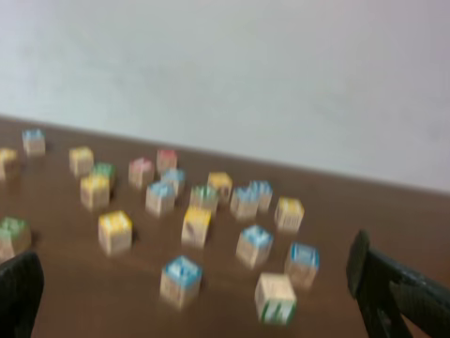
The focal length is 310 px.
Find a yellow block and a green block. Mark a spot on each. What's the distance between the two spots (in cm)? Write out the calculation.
Yellow block: at (115, 222), depth ≈ 35.2 cm
Green block: at (9, 229), depth ≈ 31.9 cm
Offset across the image ≈ 10.4 cm
Depth offset = 35.2 − 31.9 = 3.3 cm
Distance = √(offset across the image² + depth offset²) = √(10.4² + 3.3²) = 10.9 cm
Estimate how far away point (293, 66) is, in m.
0.550
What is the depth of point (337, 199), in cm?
53.5
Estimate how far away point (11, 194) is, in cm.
42.1
